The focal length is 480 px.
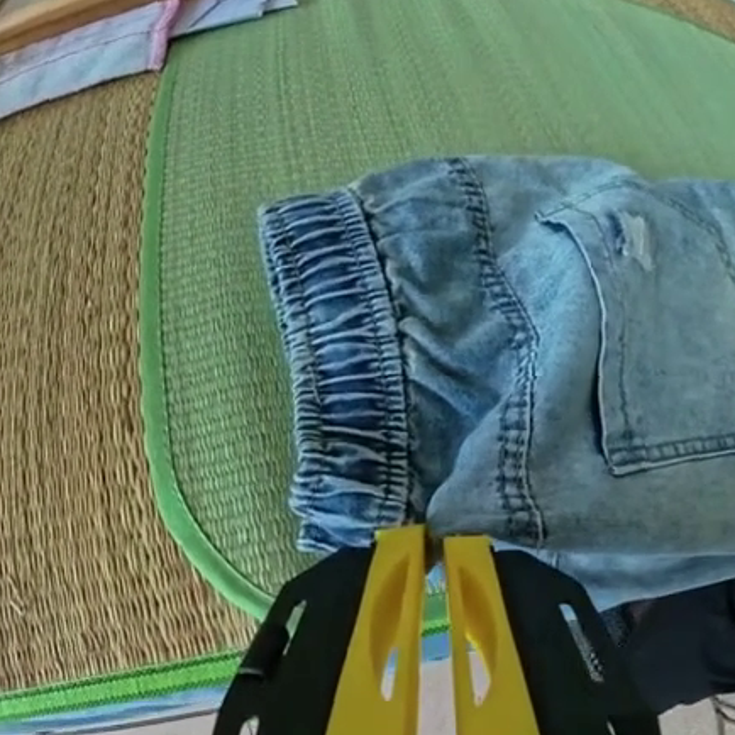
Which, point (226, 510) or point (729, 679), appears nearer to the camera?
point (226, 510)

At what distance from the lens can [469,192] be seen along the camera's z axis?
177mm

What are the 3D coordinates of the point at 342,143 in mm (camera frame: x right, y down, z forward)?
(-13, -102, 212)

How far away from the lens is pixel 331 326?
0.506ft

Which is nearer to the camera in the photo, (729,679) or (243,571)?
(243,571)

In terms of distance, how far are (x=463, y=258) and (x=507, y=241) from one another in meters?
0.02

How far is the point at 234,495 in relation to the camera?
0.14m

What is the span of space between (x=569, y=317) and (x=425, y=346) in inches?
1.79

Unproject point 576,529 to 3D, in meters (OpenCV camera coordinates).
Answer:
(0.060, 0.043, 0.121)

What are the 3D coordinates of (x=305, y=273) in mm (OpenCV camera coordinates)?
(-20, -32, 162)

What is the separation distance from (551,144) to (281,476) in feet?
0.68

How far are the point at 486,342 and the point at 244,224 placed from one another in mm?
104

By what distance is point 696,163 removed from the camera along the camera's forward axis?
9.45 inches

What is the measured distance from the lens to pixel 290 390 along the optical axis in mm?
157

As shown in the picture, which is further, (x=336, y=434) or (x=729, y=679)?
(x=729, y=679)

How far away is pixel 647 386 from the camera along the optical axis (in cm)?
13.9

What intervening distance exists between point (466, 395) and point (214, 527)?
0.286 ft

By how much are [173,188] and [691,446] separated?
0.716 feet

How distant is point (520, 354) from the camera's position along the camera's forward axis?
14.6 cm

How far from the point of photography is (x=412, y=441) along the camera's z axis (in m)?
0.14

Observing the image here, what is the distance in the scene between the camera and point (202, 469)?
14.5 cm
